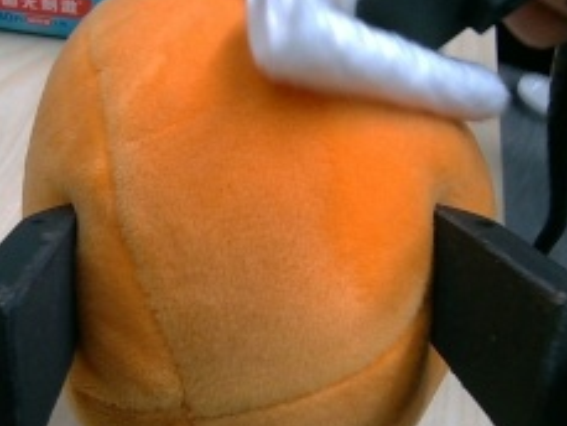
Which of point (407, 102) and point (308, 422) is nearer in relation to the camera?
point (308, 422)

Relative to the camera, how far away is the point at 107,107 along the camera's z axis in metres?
0.08

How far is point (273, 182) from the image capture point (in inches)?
3.02

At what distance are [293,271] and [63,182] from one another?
4.0 cm

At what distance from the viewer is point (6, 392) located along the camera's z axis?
0.06m

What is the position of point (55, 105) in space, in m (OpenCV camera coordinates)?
(-0.039, -0.018, 0.087)

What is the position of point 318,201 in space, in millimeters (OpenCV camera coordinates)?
(5, -2, 78)

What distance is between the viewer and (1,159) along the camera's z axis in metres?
0.21

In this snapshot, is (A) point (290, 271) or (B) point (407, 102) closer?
(A) point (290, 271)

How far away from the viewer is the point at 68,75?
8.7 cm

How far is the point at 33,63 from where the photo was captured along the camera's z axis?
0.26 metres

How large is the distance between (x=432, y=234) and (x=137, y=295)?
0.05 m

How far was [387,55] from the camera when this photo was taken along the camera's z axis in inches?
3.54

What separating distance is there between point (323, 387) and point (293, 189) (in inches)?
1.10

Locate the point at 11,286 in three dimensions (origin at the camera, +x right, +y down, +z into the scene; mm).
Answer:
(-35, 9, 65)

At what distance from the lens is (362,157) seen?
8.7 cm

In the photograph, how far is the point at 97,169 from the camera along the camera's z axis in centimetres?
7.9

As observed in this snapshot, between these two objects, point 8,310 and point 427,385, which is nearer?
point 8,310

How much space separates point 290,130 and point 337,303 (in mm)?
25

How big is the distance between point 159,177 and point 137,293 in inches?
0.68
